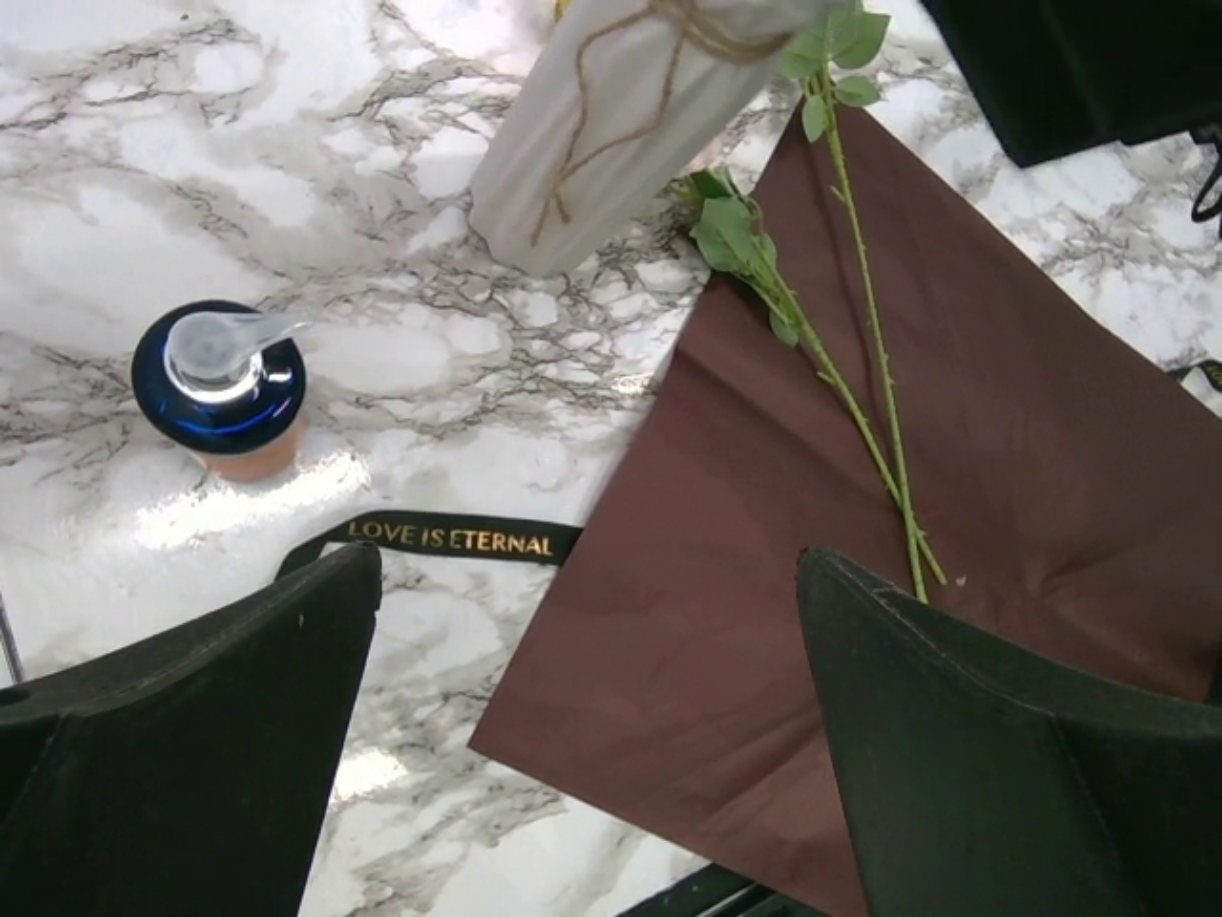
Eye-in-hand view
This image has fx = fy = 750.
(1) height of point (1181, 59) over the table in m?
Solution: Its height is 0.322 m.
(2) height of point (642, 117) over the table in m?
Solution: It's 0.184 m up.
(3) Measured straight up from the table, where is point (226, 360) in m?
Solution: Its height is 0.179 m.
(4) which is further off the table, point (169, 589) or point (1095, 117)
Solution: It's point (1095, 117).
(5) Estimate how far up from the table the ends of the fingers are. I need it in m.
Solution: I'd estimate 0.284 m.
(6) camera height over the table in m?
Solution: It's 0.425 m up.
